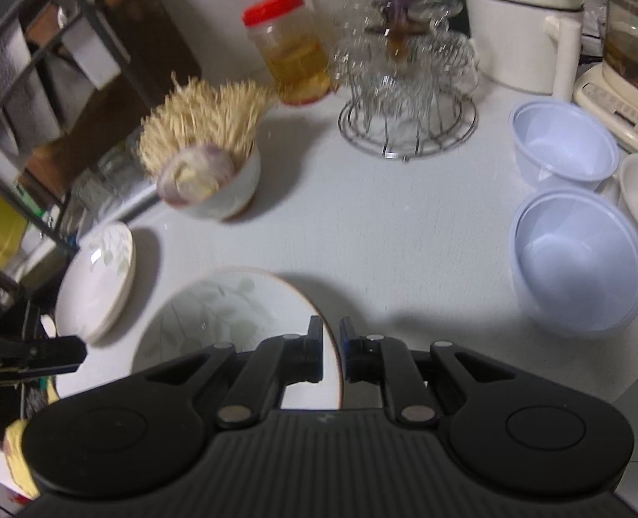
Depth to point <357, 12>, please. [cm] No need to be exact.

27 cm or so.

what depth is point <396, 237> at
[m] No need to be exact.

It's roughly 0.26 m from the lens.

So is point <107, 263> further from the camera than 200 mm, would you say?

Yes

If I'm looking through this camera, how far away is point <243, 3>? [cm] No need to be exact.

Its depth is about 35 cm.

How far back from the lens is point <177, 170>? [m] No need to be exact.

I'd say 0.26 m.

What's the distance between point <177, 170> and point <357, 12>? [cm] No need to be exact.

It comes to 26 cm.

